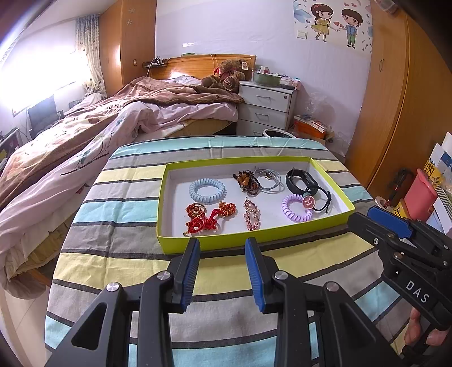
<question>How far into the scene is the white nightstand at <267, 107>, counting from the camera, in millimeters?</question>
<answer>1100</answer>
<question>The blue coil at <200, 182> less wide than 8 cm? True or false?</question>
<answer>true</answer>
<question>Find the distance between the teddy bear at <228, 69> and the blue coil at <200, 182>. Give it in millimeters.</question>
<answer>1385</answer>
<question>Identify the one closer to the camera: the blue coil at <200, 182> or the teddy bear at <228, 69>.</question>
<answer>blue coil</answer>
